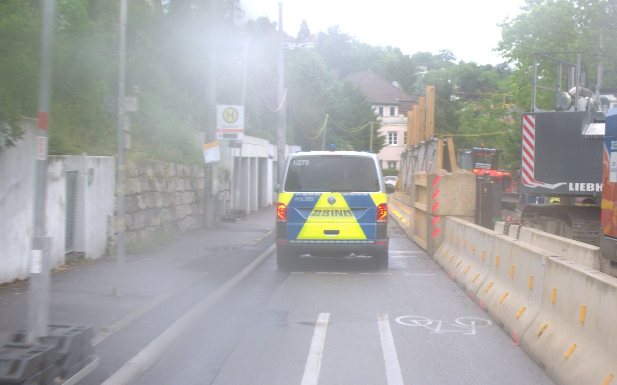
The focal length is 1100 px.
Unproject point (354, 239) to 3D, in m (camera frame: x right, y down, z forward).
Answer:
(0.74, 0.78, 16.95)

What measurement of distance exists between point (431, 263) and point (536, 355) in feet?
32.1

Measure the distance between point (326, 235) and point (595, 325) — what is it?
9.20 meters

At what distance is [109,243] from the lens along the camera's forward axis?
17.8 m

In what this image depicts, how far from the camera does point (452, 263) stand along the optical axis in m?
18.0

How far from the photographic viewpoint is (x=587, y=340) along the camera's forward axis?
8038mm

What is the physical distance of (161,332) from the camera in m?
9.77

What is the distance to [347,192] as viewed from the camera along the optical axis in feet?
55.5

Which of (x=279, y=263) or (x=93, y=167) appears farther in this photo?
(x=279, y=263)

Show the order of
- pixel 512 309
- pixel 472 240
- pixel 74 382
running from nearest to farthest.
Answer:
pixel 74 382
pixel 512 309
pixel 472 240

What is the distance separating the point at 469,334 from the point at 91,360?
3.92m

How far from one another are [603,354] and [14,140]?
7.26m

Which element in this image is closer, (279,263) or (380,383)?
(380,383)

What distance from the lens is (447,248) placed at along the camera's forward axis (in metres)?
19.4

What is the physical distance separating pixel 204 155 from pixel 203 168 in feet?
4.10

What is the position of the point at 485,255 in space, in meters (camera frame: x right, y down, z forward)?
(2.35, 0.87, 14.41)

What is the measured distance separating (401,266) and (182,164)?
9222 mm

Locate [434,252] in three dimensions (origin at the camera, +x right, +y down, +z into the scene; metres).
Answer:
(2.54, 1.25, 21.72)

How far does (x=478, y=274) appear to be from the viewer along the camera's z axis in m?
14.5

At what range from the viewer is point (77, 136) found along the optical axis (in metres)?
19.5

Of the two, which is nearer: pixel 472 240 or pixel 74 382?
pixel 74 382

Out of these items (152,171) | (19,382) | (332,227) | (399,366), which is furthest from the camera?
(152,171)

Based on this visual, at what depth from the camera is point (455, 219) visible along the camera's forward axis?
20.0 m
